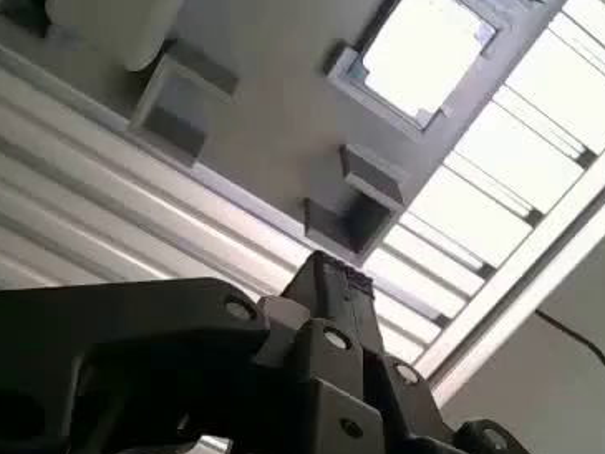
Determine whether the cpu at column 423, row 50 is narrower than 0.07 metres. Return a boolean.
true
camera to the cpu at column 423, row 50 distance pls
Use metres.
0.291 metres
